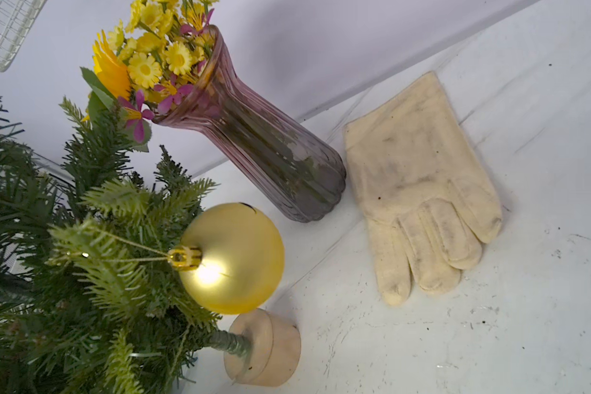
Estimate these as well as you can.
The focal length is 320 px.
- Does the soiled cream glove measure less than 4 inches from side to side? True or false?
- false
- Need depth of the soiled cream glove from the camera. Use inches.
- approx. 13.3 inches
